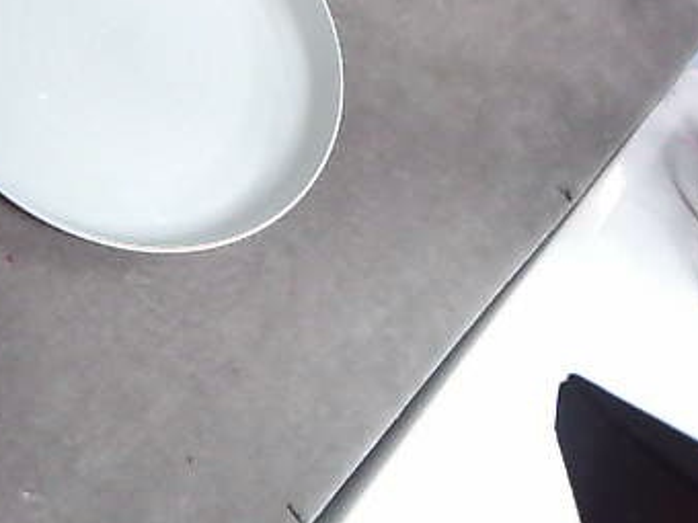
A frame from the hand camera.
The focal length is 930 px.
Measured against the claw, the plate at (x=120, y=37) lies left.
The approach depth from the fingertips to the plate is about 278 mm.
